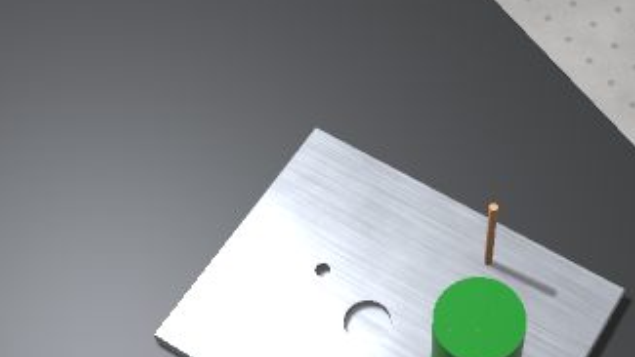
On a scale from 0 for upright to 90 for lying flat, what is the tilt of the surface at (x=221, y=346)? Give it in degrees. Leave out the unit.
90

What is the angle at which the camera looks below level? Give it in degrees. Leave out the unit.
59

